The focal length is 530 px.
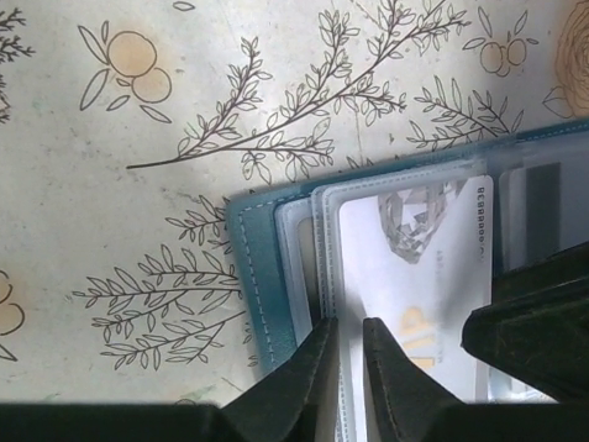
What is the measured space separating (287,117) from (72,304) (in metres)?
0.070

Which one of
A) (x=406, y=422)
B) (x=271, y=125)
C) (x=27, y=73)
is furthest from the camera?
(x=271, y=125)

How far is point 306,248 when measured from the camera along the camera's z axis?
14.9 cm

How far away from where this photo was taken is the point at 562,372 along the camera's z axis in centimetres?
13.7

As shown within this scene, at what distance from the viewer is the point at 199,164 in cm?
13.7

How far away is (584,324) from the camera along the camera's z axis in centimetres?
13.0

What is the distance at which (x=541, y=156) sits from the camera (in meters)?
0.171

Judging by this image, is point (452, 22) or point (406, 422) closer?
point (406, 422)

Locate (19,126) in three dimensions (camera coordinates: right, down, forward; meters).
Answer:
(-0.058, -0.020, 0.121)

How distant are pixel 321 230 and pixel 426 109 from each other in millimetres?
49

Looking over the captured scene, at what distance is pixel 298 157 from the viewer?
14.6 cm

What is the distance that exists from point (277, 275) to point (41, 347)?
2.36 inches

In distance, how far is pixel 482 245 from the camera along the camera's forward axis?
6.47 inches

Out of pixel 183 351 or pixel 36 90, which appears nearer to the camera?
pixel 36 90

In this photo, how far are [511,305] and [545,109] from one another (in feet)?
0.247

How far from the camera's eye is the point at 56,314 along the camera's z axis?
132mm

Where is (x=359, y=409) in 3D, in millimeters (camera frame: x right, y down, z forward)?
(21, 60, 166)

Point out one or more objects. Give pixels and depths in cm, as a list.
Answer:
- pale card (415, 261): 15.8 cm
